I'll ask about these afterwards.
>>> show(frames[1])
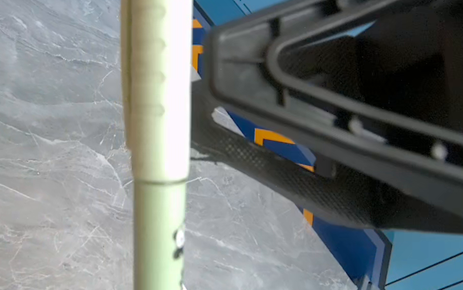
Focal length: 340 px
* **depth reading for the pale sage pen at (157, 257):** 0.072 metres
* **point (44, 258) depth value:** 0.289 metres
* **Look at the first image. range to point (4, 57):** 0.381 metres
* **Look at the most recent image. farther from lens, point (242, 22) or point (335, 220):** Point (335, 220)
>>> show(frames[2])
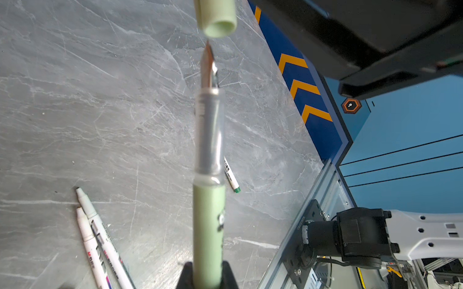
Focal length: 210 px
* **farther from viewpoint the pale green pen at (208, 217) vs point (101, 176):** Point (101, 176)
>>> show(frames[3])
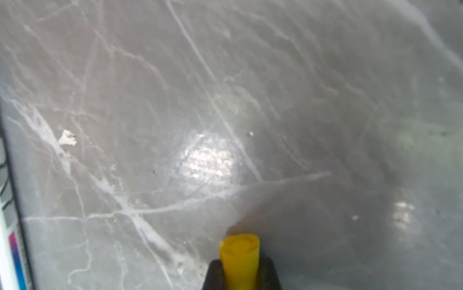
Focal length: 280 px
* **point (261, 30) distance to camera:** 0.074 metres
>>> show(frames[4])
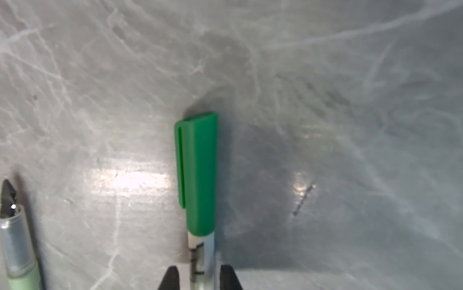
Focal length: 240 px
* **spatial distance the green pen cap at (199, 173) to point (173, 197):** 0.022 metres
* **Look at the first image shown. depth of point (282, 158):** 0.125 metres
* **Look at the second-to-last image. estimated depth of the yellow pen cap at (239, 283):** 0.090 metres
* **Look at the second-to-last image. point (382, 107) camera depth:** 0.072 metres
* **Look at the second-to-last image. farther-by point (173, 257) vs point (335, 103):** 0.036 metres
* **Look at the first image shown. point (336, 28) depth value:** 0.081 metres
